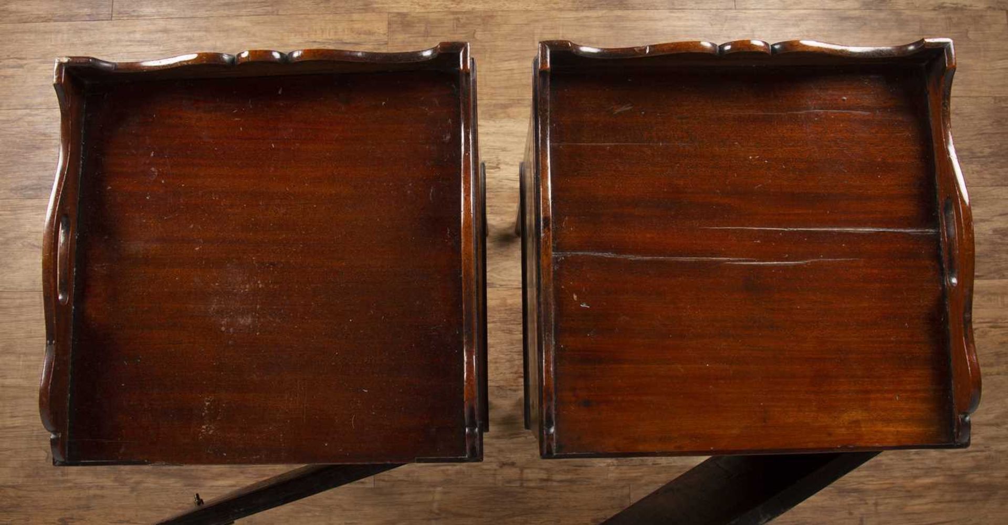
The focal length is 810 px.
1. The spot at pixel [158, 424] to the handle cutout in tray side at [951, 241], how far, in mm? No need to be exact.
808 millimetres
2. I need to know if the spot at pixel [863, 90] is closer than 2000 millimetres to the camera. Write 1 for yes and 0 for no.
1
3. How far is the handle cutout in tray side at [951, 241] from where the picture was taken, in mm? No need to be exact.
796 millimetres
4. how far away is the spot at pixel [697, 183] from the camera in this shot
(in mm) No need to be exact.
817 millimetres
